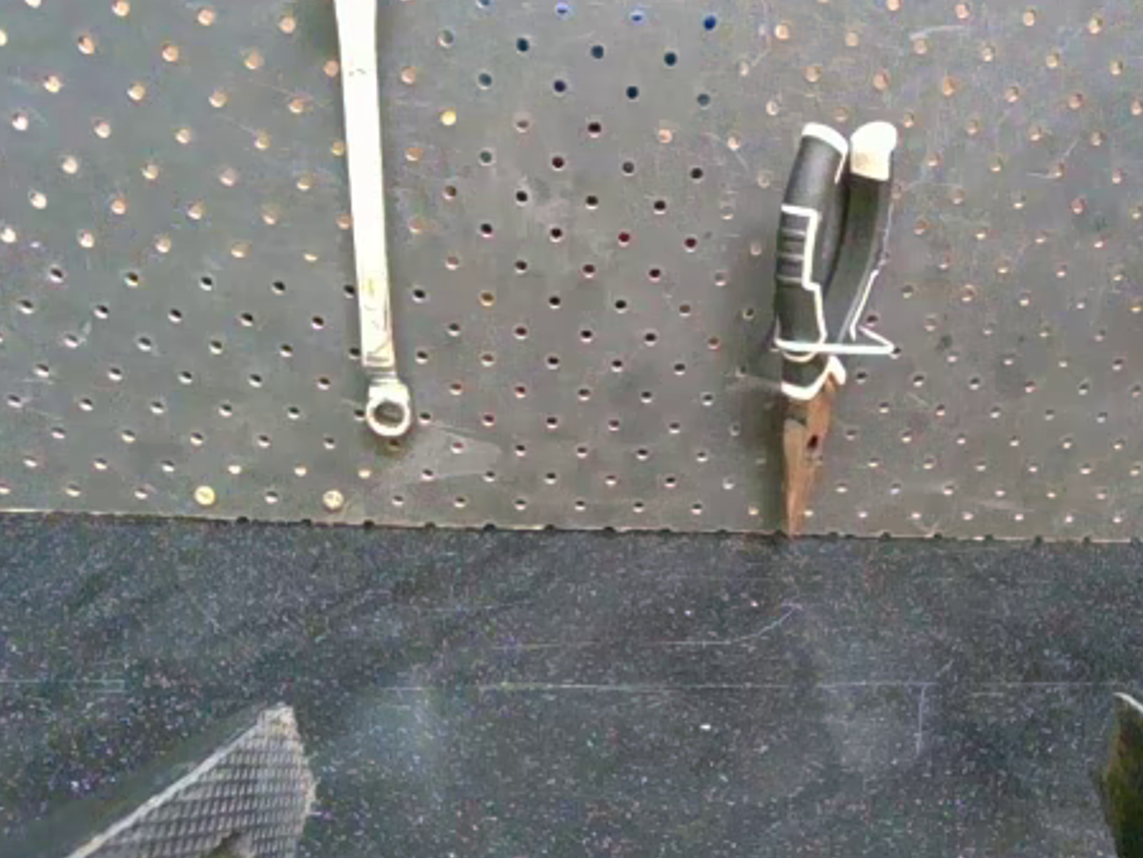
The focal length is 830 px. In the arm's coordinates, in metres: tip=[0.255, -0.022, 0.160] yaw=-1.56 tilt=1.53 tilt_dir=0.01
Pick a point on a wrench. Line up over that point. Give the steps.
Wrench: at (362, 202)
Spot straight below the gripper: below the picture
Gap right in the picture ≈ -0.132 m
Gap up in the picture ≈ 0.226 m
Picture right, in the arm's axes = (cos(yaw), sin(yaw)) = (cos(-1.56), sin(-1.56)) = (0.011, -1.000)
Picture up, in the arm's axes = (-sin(yaw), cos(yaw)) = (1.000, 0.011)
Move = gap right × picture right + gap up × picture up = -0.132 × (0.011, -1.000) + 0.226 × (1.000, 0.011) = (0.225, 0.134) m
Target = tip + move = (0.255, -0.022) + (0.225, 0.134) = (0.480, 0.112) m
Distance to move = √(0.225² + 0.134²) = 0.262 m
Already lined up (within 0.02 m)? 0.262 ≥ 0.02, so no
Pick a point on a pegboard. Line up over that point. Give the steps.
Pegboard: at (115, 367)
Spot straight below the gripper: below the picture
Gap right in the picture ≈ -0.227 m
Gap up in the picture ≈ 0.208 m
Picture right, in the arm's axes = (cos(yaw), sin(yaw)) = (cos(-1.56), sin(-1.56)) = (0.011, -1.000)
Picture up, in the arm's axes = (-sin(yaw), cos(yaw)) = (1.000, 0.011)
Move = gap right × picture right + gap up × picture up = -0.227 × (0.011, -1.000) + 0.208 × (1.000, 0.011) = (0.206, 0.229) m
Target = tip + move = (0.255, -0.022) + (0.206, 0.229) = (0.461, 0.207) m
Distance to move = √(0.206² + 0.229²) = 0.308 m
Already lined up (within 0.02 m)? 0.308 ≥ 0.02, so no
